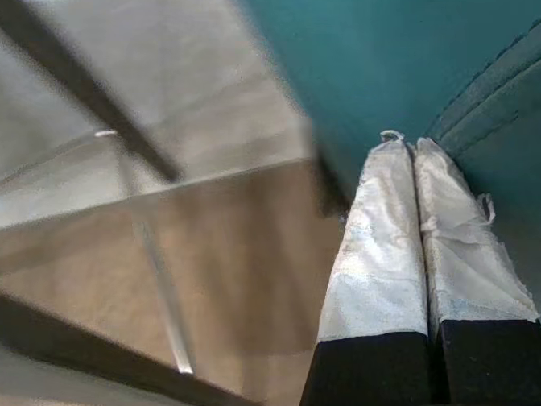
Prompt: For this image, determine the depth of the spot at (x=187, y=252).
A: 19.1 inches
B: 62.2 inches
C: 34.5 inches
D: 10.6 inches
Response: C

Prompt: What depth would a depth sensor at the camera report for the spot at (x=150, y=79)?
A: 16.3 inches
B: 25.9 inches
C: 41.2 inches
Response: C

Prompt: farther from camera: the spot at (x=108, y=17) than the spot at (x=37, y=324)?
A: No
B: Yes
Response: B

Prompt: The spot at (x=197, y=60) is how far from the camera?
A: 14.9 inches
B: 24.7 inches
C: 68.2 inches
D: 41.0 inches
Response: D

